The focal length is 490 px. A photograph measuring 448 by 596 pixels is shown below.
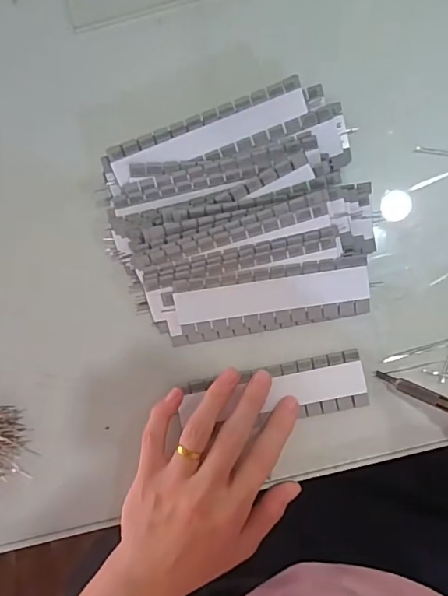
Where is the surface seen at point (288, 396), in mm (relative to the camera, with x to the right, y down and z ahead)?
(43, 66, 324)

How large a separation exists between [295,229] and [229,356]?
0.098 metres

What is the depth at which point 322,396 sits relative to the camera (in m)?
0.325

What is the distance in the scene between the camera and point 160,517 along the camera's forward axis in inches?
12.11

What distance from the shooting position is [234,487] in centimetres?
30.6

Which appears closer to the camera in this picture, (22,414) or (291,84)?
(291,84)

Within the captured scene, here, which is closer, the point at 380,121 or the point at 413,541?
the point at 380,121

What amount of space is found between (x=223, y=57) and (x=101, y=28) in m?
0.086

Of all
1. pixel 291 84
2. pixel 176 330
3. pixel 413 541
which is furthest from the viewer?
pixel 413 541

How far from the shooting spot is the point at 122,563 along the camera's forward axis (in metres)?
0.317

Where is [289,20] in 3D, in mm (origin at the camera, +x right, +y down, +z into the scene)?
(43, -181, 328)

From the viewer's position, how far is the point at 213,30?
1.106 ft

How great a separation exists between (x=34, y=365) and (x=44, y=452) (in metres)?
0.061

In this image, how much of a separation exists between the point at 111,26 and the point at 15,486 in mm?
324

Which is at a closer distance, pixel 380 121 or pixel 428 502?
pixel 380 121

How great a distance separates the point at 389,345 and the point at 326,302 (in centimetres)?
5.3

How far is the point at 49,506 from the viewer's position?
0.347 meters

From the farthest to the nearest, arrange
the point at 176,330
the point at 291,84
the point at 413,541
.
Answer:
1. the point at 413,541
2. the point at 176,330
3. the point at 291,84

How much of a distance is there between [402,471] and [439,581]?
0.273 ft

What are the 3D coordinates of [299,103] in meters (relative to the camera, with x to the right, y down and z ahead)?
(0.046, -0.118, 0.304)

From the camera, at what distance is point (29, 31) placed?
0.349 meters

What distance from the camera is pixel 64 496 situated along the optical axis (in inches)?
13.68

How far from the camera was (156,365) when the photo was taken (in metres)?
0.339
